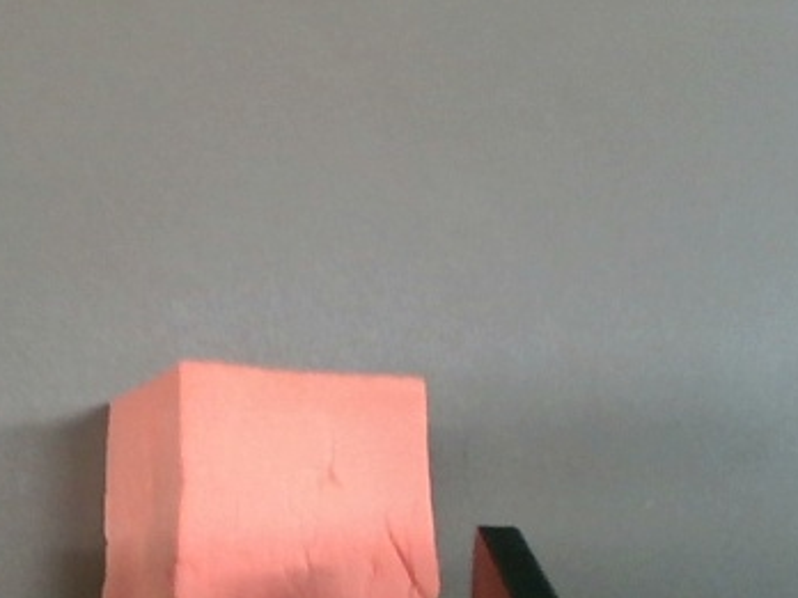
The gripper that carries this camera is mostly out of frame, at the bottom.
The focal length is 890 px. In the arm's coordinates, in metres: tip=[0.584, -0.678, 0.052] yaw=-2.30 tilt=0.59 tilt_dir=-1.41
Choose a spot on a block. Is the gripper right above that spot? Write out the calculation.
Block: at (269, 518)
Going straight down, the gripper lands at: (212, 579)
Gap right in the image ≈ 0.009 m
Gap up in the image ≈ 0.011 m
Image right, in the arm's axes = (cos(yaw), sin(yaw)) = (cos(-2.30), sin(-2.30)) = (-0.666, -0.746)
Image up, in the arm's axes = (-sin(yaw), cos(yaw)) = (0.746, -0.666)
Move = gap right × image right + gap up × image up = 0.009 × (-0.666, -0.746) + 0.011 × (0.746, -0.666) = (0.002, -0.014) m
New position = tip + move = (0.584, -0.678) + (0.002, -0.014) = (0.586, -0.692) m
Distance to move = √(0.002² + (-0.014)²) = 0.014 m
Lined up (within 0.02 m)? 0.014 < 0.02, so yes
